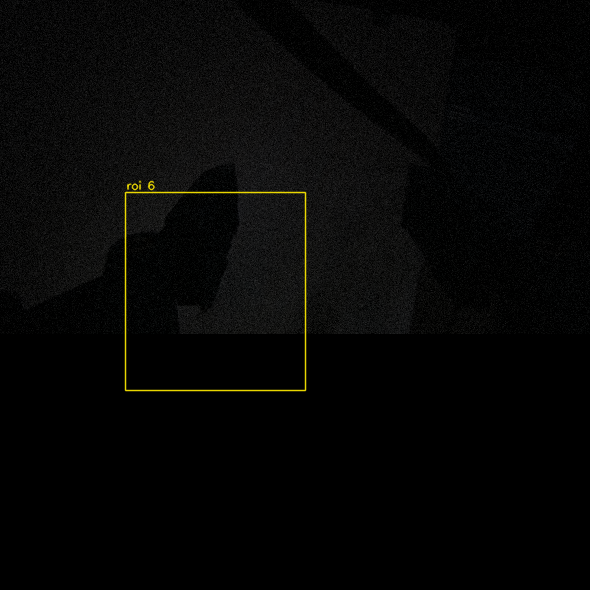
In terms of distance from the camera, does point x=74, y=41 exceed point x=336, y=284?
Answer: yes
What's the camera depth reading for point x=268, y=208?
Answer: ~0.191 m
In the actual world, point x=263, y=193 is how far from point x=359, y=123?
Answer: ~0.098 m
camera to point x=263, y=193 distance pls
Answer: ~0.197 m
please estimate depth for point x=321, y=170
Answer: ~0.209 m
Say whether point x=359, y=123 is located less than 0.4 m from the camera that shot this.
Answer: yes
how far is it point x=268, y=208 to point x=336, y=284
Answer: ~0.062 m
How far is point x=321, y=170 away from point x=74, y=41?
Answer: ~0.317 m
